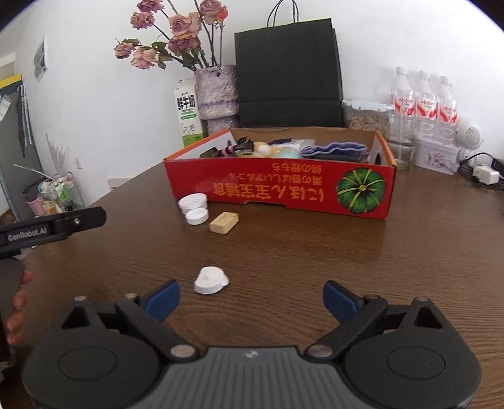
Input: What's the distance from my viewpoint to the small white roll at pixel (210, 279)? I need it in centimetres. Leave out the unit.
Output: 19.9
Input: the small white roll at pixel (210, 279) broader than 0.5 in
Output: yes
